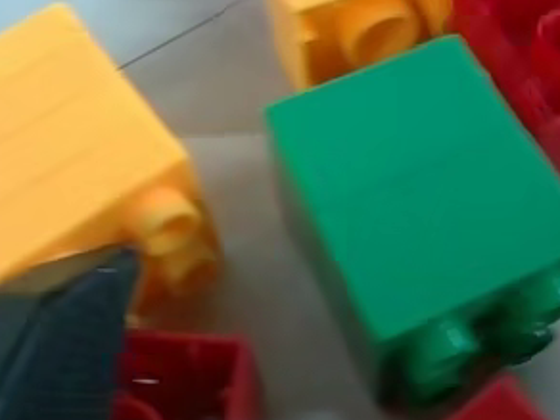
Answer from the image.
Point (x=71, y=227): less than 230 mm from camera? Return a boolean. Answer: true
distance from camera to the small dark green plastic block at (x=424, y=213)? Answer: 98 mm
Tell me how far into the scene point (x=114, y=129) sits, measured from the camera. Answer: 111 mm
